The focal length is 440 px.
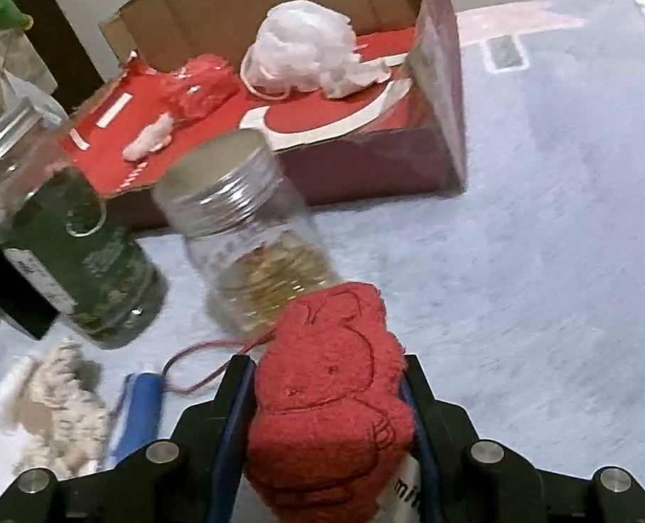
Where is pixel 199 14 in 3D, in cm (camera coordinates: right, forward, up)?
(-13.2, 40.5, 26.4)

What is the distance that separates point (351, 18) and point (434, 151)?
0.274 meters

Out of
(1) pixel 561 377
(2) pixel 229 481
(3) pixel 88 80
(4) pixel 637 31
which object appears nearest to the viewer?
(2) pixel 229 481

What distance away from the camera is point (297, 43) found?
0.993 ft

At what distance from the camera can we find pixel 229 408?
92mm

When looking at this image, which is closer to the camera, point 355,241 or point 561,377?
point 561,377

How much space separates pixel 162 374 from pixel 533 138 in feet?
0.695

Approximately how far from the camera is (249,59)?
0.347 meters

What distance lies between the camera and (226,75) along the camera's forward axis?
1.209 ft

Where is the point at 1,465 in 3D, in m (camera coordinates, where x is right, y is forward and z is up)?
(-0.181, 0.179, -0.116)

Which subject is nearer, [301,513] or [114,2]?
[301,513]

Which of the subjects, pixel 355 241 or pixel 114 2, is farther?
pixel 114 2

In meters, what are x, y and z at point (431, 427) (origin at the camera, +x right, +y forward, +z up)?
(0.023, 0.086, -0.035)

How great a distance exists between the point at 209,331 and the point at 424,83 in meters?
0.138

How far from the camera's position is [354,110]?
280 millimetres

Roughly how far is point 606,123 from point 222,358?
220mm

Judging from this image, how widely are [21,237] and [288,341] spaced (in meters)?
0.136

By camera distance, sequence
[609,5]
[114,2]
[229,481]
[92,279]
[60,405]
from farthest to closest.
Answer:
[114,2], [609,5], [92,279], [60,405], [229,481]

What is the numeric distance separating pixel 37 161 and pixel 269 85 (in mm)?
215

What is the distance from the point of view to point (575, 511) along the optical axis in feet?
0.205

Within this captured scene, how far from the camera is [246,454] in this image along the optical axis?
9.1cm

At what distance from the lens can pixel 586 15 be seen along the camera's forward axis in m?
0.279

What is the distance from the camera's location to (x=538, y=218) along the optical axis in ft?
0.538
